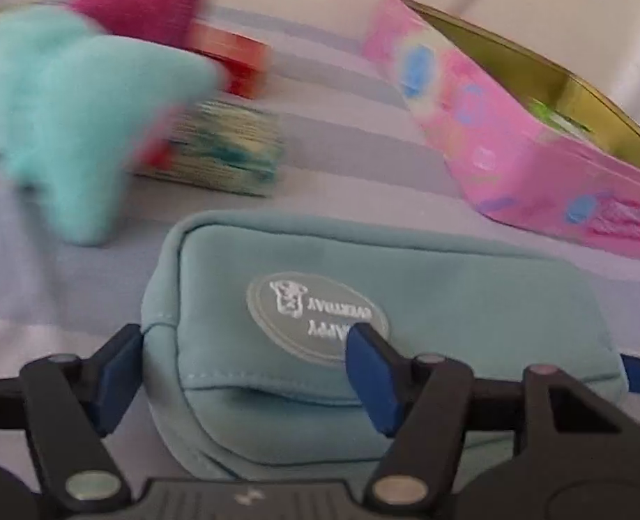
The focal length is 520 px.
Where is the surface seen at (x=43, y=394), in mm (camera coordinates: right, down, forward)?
(-48, 25, 81)

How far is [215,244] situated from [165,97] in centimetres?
6.8

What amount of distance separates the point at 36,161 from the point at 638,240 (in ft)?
1.404

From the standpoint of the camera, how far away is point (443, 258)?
7.46 inches

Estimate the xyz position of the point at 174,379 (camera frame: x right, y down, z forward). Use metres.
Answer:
(-0.036, 0.031, 0.126)

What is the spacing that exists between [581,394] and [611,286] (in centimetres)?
29.7

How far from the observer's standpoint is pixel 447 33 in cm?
54.1

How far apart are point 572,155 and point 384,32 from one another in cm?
25.8

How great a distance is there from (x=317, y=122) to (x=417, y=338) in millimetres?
209

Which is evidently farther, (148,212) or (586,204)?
(586,204)

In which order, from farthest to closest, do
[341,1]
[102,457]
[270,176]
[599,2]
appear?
[599,2] > [341,1] > [270,176] > [102,457]

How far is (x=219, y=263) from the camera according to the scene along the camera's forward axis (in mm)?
153

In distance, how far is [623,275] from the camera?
14.08 inches

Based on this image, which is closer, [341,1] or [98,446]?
[98,446]

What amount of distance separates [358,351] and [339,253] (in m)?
0.052

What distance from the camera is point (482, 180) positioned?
32.5 cm

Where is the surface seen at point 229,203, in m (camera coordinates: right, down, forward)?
(-0.043, -0.026, 0.241)

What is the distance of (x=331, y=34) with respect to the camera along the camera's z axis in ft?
1.727

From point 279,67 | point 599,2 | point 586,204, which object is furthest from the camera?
point 599,2

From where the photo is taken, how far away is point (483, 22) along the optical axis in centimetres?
59.1

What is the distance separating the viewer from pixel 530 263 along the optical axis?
20.8cm

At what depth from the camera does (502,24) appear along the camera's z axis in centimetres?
59.8
